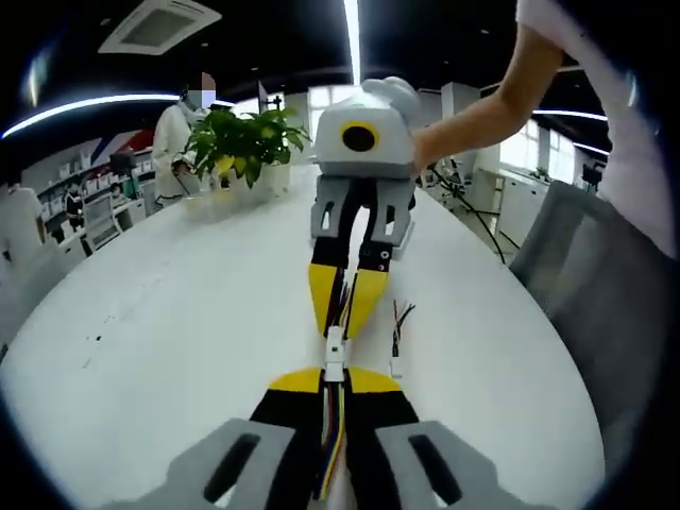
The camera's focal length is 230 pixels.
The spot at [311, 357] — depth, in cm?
around 17.6 centimetres
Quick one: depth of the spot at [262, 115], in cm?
around 50.8 centimetres
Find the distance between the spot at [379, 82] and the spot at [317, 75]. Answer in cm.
around 578.4 centimetres
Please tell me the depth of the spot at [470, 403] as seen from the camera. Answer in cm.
around 12.1 centimetres
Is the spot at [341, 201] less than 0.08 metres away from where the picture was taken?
no
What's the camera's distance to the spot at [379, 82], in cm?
around 13.5 centimetres
